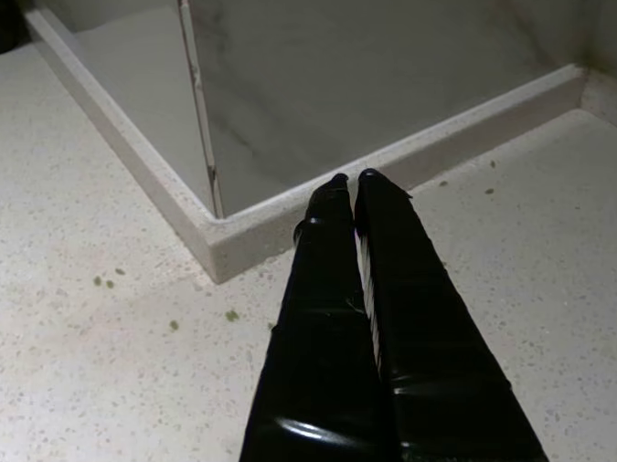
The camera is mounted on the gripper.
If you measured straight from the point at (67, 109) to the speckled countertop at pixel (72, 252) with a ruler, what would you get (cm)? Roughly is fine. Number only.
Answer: 22
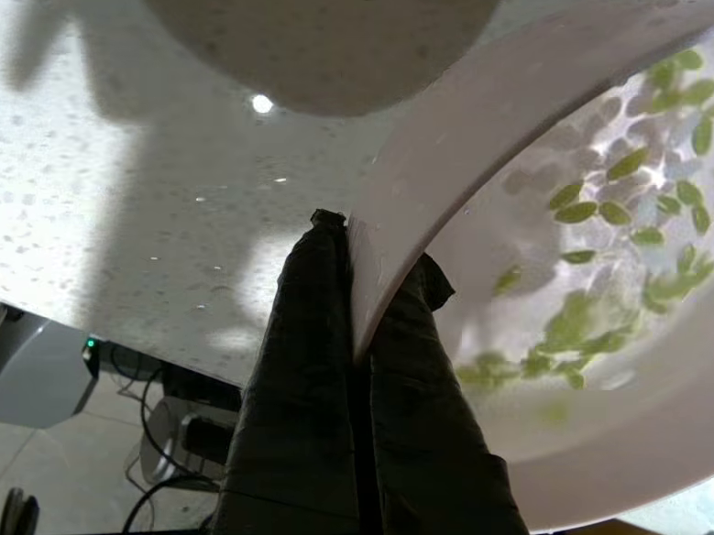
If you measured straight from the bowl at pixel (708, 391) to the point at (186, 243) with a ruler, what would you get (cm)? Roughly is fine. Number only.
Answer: 18
